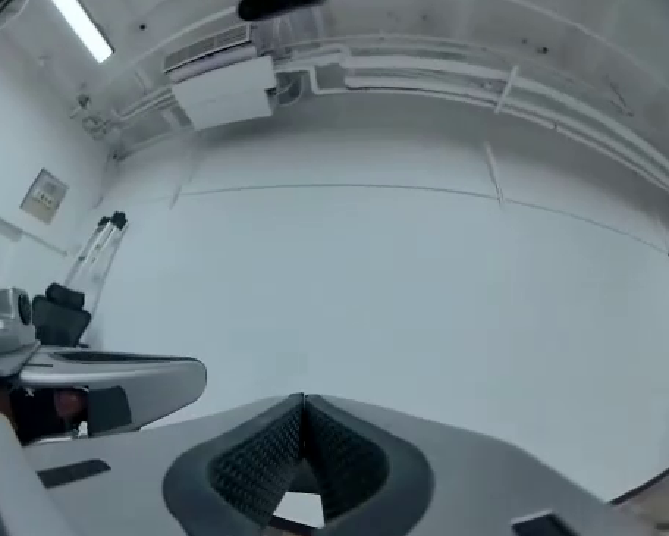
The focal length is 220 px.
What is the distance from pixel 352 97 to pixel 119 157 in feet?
10.44

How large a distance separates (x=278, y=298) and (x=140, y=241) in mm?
1483

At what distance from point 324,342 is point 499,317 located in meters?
0.92

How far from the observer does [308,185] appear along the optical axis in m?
1.44

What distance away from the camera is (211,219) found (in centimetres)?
145.9

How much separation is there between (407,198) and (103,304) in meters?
2.58

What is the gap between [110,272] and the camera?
144.8 centimetres

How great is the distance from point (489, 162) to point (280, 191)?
1479mm

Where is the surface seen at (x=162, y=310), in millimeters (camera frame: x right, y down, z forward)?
(-1188, 289, 1246)

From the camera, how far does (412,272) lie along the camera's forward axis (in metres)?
1.16

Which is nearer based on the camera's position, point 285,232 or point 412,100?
point 285,232

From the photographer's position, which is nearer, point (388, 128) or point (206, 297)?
point (206, 297)

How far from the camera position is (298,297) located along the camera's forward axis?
1176 mm

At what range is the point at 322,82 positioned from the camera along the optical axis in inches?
52.64

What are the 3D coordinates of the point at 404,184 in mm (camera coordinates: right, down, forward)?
(447, -528, 1363)

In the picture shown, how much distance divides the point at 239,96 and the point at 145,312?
180.4cm

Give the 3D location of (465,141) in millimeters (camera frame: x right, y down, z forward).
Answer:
(991, -933, 1449)

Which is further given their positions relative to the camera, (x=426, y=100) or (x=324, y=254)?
(x=426, y=100)

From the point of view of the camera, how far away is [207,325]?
1.17 m

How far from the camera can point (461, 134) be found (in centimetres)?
147.9

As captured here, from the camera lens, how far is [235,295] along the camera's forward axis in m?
1.22
